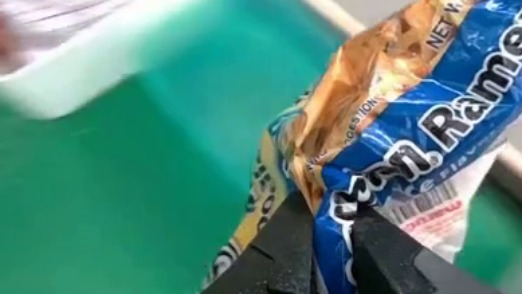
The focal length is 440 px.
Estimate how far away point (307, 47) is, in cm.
37.7
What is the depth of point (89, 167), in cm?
33.3
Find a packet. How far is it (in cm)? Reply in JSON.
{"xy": [383, 142], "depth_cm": 9.1}
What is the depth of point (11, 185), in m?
0.321
